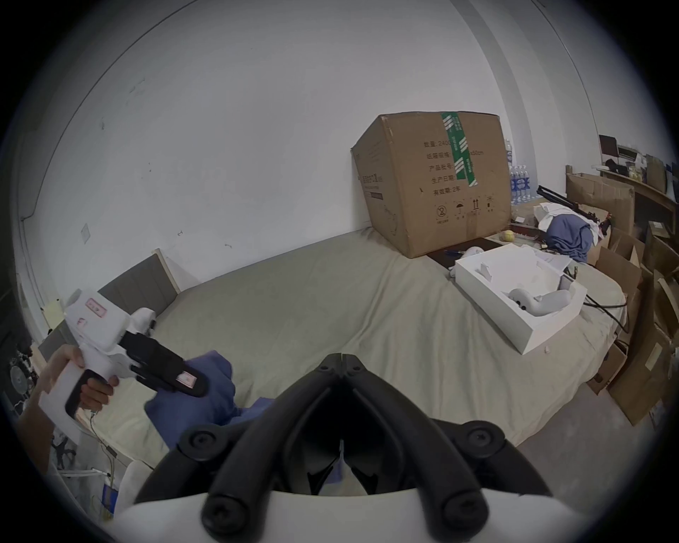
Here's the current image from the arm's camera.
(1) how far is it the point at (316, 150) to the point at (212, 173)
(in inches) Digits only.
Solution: 26.4
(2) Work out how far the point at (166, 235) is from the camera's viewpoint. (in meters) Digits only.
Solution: 1.107
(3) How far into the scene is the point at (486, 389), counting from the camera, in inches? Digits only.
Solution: 8.6
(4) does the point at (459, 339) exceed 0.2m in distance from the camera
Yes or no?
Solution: Yes
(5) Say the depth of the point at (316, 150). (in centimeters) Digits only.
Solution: 104.7
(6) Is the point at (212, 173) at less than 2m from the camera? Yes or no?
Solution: Yes
